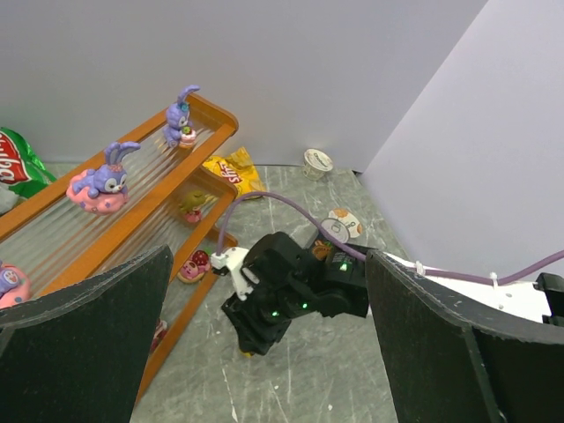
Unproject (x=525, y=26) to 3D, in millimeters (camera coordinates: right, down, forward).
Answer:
(528, -403, 737)

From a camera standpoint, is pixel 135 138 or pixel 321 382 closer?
pixel 135 138

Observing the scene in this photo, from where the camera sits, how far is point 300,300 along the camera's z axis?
0.446 metres

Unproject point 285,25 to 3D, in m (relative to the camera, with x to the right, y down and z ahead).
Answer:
(0.008, -0.383, 0.699)

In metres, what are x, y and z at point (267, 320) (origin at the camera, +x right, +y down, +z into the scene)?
(-0.019, 0.153, 0.495)

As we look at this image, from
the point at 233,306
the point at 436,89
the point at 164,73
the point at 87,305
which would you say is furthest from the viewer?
the point at 436,89

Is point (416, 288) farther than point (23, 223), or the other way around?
point (23, 223)

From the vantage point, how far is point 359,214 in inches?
40.43

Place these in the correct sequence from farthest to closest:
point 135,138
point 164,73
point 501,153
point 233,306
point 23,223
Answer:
point 501,153
point 164,73
point 233,306
point 135,138
point 23,223

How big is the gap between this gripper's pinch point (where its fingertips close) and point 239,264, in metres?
0.363

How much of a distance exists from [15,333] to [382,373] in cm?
76.1

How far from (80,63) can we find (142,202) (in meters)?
0.388

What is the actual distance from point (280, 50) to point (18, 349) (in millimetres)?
774

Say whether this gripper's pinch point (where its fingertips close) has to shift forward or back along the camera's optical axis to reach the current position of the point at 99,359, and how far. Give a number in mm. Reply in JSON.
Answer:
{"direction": "back", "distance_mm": 57}

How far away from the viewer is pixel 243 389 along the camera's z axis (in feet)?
1.937

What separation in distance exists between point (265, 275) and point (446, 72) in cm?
78.8

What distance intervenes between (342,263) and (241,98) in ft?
1.745

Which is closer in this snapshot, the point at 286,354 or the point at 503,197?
the point at 286,354

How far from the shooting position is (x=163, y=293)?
0.141m

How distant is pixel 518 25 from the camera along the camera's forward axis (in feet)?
2.456

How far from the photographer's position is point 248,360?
62.5 centimetres

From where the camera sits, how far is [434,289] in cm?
9.7

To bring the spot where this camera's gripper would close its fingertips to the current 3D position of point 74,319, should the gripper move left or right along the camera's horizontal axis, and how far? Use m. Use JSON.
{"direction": "left", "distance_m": 0.043}

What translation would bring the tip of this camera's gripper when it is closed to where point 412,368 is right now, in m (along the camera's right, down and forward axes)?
(0.042, 0.025, -0.056)

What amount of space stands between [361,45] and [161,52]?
0.446 m

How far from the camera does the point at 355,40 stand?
779 mm

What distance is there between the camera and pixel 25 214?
342 millimetres
